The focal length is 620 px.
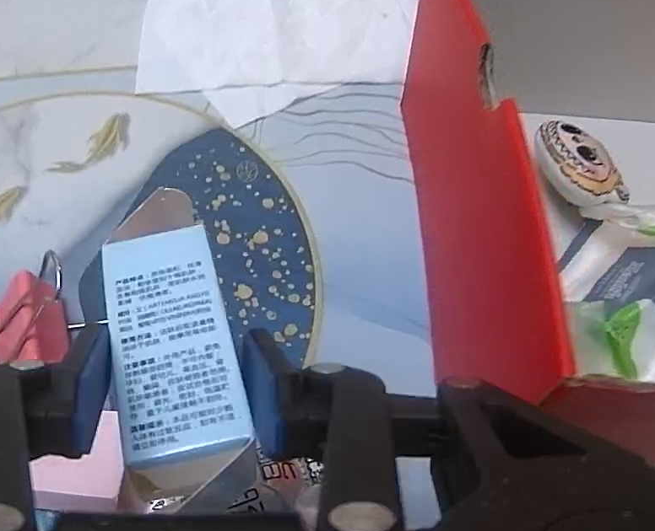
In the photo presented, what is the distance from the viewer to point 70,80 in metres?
0.333

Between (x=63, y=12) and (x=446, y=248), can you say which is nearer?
(x=446, y=248)

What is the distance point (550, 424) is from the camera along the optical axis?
0.279 ft

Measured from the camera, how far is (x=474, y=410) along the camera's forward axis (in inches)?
3.53

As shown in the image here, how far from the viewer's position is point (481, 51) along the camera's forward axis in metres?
0.202

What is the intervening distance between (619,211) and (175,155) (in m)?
0.217

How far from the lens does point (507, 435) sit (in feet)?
0.293

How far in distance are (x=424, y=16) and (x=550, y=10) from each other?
7.1 centimetres

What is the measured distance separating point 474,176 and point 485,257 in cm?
3.1

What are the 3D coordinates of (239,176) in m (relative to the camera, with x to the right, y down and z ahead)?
(-0.042, -0.043, 0.301)

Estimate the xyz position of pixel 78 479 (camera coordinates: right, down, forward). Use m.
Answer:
(-0.080, 0.074, 0.191)

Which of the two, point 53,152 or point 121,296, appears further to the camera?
point 53,152

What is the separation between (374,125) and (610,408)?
0.219m

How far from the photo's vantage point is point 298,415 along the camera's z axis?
0.101 m

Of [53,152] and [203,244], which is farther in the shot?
[53,152]

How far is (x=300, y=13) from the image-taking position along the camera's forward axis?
36.9cm

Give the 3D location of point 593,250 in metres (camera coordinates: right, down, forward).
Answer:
(0.123, -0.004, 0.271)

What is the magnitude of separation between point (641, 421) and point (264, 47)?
28.7 cm

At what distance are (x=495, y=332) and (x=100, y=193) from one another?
19.9 cm

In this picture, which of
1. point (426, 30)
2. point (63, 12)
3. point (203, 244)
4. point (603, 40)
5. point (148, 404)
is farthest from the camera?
point (63, 12)

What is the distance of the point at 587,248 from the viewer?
274 mm

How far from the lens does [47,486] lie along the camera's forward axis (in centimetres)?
18.7

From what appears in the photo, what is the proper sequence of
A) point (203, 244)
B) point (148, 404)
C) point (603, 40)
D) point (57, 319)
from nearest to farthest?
1. point (148, 404)
2. point (203, 244)
3. point (57, 319)
4. point (603, 40)
